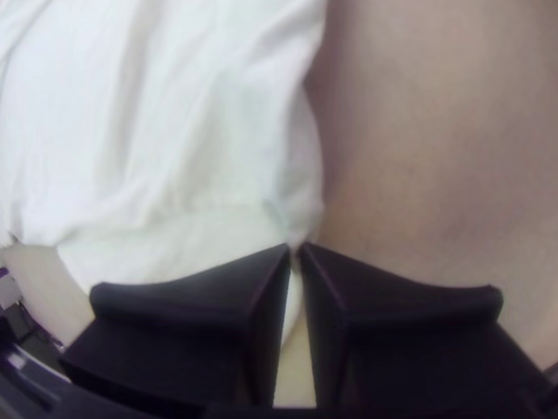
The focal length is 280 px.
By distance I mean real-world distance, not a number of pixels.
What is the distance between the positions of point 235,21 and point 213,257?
0.112m

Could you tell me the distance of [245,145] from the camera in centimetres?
11.2

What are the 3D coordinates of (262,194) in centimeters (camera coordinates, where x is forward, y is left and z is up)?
(11.7, 0.7, 0.6)

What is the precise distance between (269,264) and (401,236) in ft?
0.204

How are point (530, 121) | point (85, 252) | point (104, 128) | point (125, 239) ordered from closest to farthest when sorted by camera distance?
point (530, 121), point (104, 128), point (125, 239), point (85, 252)

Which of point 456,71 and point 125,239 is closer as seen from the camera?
point 456,71

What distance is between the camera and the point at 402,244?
0.363 feet

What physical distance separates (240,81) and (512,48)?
0.118 m

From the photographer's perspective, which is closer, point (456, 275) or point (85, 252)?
point (456, 275)

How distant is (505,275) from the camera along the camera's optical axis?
0.334 ft

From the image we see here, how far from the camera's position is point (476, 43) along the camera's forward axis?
0.241 ft

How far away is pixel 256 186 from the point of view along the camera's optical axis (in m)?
0.118

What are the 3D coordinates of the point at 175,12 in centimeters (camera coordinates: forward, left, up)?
(10.0, 5.2, 9.1)

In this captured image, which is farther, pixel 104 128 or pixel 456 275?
pixel 104 128

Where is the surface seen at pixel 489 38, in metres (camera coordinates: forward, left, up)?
(0.070, -0.084, 0.066)

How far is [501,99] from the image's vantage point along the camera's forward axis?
0.257ft

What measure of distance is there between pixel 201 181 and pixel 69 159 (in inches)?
4.54

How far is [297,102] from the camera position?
0.322 feet

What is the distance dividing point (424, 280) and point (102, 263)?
20.8 cm

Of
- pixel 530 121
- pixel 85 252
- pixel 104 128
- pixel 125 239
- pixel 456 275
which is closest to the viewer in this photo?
pixel 530 121

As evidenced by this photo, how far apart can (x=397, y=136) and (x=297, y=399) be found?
0.187m

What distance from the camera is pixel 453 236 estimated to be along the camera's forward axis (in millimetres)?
103

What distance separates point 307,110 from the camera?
10.0cm
